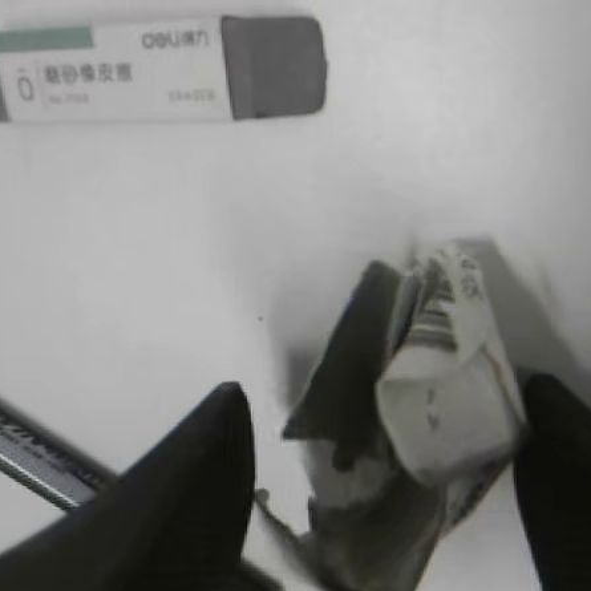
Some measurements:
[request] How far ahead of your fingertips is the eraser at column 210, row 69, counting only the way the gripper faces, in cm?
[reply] 0.7
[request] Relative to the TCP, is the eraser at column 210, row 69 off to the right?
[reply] no
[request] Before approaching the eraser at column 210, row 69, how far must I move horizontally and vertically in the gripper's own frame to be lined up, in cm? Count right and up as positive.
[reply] (-2.7, 6.3)
